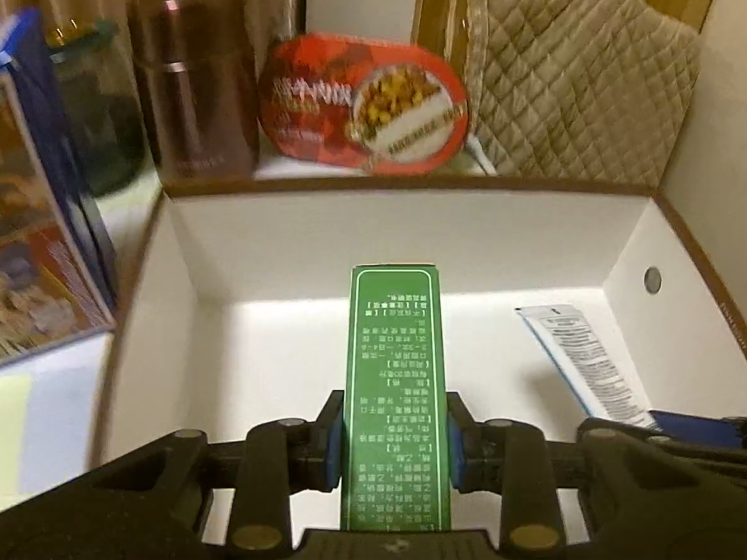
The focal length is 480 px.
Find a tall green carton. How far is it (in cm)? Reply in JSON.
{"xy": [394, 366], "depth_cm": 13.8}
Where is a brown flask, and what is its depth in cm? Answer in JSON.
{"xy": [194, 80], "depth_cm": 34.8}
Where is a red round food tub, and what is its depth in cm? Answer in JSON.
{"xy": [363, 103], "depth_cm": 42.2}
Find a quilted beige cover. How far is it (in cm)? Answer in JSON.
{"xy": [575, 80], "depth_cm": 52.3}
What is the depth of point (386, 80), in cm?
40.8
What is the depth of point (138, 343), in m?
0.211
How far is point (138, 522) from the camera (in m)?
0.058
